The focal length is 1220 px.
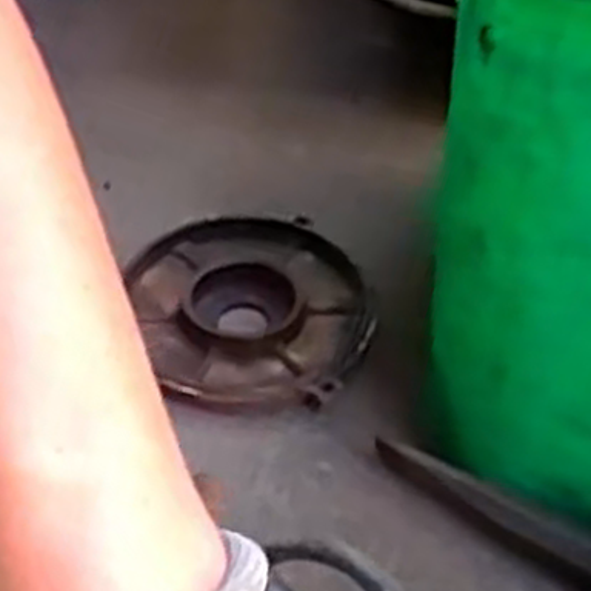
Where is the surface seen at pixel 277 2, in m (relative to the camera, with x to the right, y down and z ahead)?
(-0.013, -0.202, 0.848)

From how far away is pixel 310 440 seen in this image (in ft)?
1.853

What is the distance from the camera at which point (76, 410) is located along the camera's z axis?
24.2cm

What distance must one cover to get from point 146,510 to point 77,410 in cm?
2.5

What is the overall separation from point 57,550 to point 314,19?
2.120 ft

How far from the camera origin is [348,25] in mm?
824

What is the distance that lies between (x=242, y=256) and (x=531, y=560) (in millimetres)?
231

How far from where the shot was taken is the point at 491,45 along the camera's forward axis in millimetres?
376

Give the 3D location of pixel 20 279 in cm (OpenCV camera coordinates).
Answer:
(-5.5, -0.3, 24.4)

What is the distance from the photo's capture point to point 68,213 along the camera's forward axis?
257 mm

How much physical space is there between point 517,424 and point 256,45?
0.456m

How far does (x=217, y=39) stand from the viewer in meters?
0.884

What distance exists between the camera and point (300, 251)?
645mm

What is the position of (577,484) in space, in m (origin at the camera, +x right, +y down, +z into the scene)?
(0.110, 0.073, 0.477)

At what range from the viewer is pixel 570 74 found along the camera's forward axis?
354mm

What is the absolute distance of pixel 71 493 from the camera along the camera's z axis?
23.8cm
